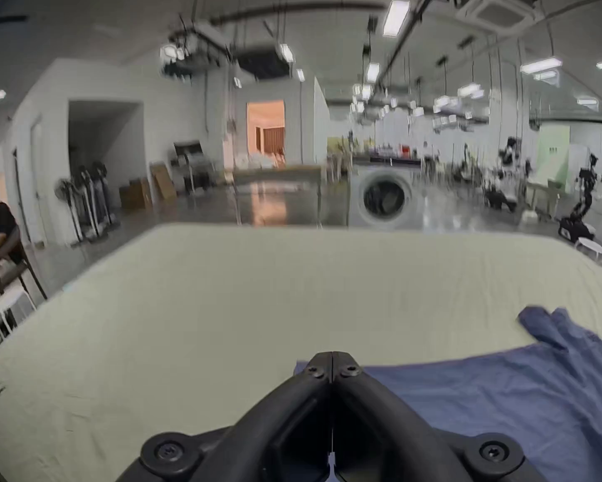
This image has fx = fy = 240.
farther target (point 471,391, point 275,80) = point 275,80
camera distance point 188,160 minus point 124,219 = 1580 mm
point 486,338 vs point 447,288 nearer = point 486,338
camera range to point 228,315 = 419 mm
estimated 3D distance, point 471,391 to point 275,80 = 7474 mm
